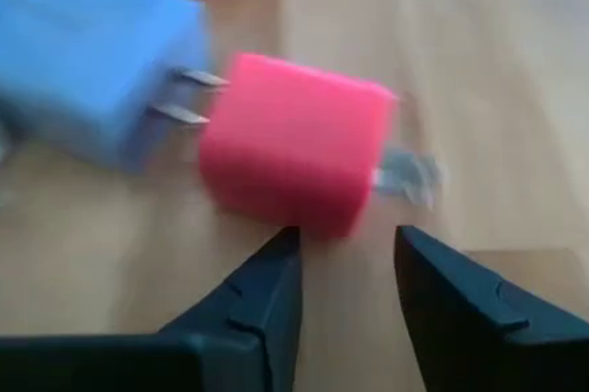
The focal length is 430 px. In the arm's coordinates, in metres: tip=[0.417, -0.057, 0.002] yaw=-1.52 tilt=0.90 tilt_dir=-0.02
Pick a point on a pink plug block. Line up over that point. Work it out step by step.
Pink plug block: pixel (296, 139)
Spot straight below the gripper: (356, 242)
Error right in the picture ~ -0.016 m
Error up in the picture ~ 0.014 m
Picture right, in the arm's axes = (cos(yaw), sin(yaw)) = (cos(-1.52), sin(-1.52)) = (0.051, -0.999)
Picture up, in the arm's axes = (-sin(yaw), cos(yaw)) = (0.999, 0.051)
Move = error right * picture right + error up * picture up = -0.016 * (0.051, -0.999) + 0.014 * (0.999, 0.051) = (0.013, 0.017) m
Target = tip + move = (0.417, -0.057) + (0.013, 0.017) = (0.430, -0.040) m
Length of the move = sqrt(0.013**2 + 0.017**2) = 0.021 m
Lined up already (within 0.02 m)? 0.021 >= 0.02, so no
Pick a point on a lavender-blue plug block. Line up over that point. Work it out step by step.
Lavender-blue plug block: pixel (66, 54)
Spot straight below the gripper: (356, 242)
Error right in the picture ~ -0.074 m
Error up in the picture ~ 0.039 m
Picture right, in the arm's axes = (cos(yaw), sin(yaw)) = (cos(-1.52), sin(-1.52)) = (0.051, -0.999)
Picture up, in the arm's axes = (-sin(yaw), cos(yaw)) = (0.999, 0.051)
Move = error right * picture right + error up * picture up = -0.074 * (0.051, -0.999) + 0.039 * (0.999, 0.051) = (0.035, 0.076) m
Target = tip + move = (0.417, -0.057) + (0.035, 0.076) = (0.452, 0.019) m
Length of the move = sqrt(0.035**2 + 0.076**2) = 0.084 m
Lined up already (within 0.02 m)? 0.084 >= 0.02, so no
